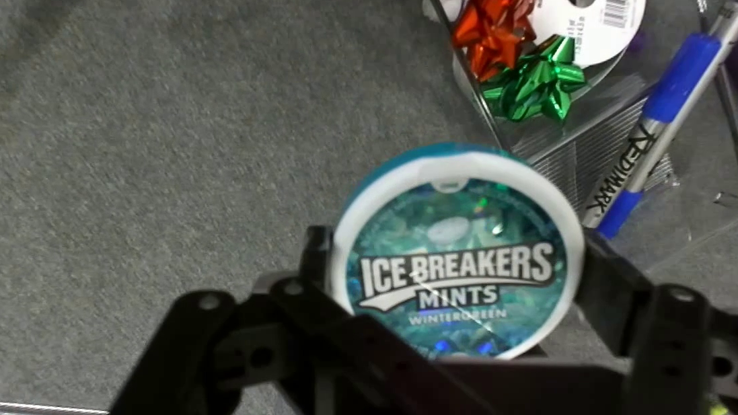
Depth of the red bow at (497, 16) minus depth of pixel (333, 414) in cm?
approximately 13.7 cm
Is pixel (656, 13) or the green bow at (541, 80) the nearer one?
the green bow at (541, 80)
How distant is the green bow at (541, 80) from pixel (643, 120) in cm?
approximately 7.7 cm
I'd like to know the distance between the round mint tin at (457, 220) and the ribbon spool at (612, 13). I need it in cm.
approximately 20.2 cm
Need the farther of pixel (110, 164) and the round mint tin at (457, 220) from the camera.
pixel (110, 164)
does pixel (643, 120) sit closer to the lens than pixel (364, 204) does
no
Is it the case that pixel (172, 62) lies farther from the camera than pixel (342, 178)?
no
